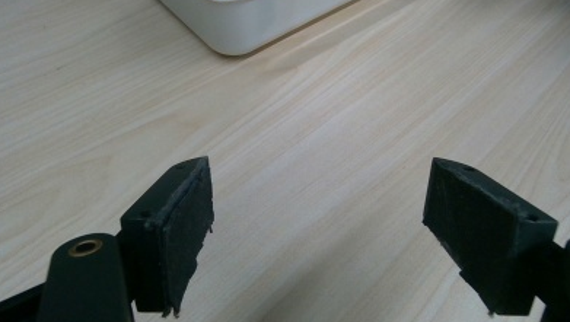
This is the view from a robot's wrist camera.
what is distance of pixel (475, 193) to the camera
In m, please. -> 0.077
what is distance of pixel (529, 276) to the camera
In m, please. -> 0.068
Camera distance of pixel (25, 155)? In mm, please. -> 185
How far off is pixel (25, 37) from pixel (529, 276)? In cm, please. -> 32.3
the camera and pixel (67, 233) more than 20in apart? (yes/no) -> no
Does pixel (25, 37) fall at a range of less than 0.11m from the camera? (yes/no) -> no
